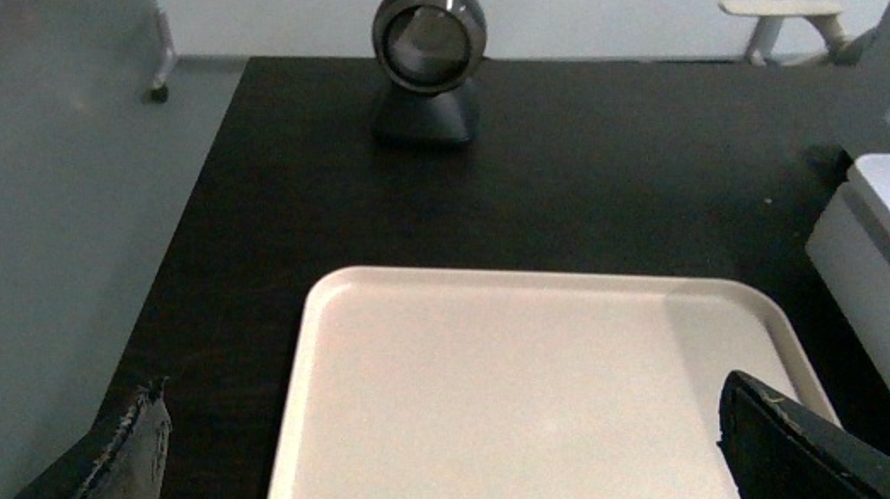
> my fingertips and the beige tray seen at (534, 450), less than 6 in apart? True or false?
False.
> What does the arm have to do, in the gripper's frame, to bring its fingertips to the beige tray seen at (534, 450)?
Right: 3.1 in; down: 8.7 in; forward: 7.5 in.
